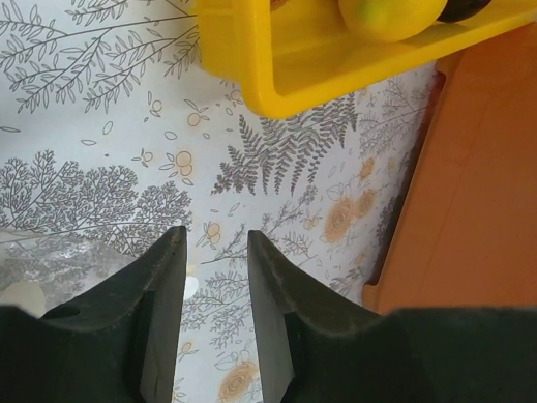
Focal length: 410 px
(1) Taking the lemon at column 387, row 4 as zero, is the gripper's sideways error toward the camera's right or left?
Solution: left
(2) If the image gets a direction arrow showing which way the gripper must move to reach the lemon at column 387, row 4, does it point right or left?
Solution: right
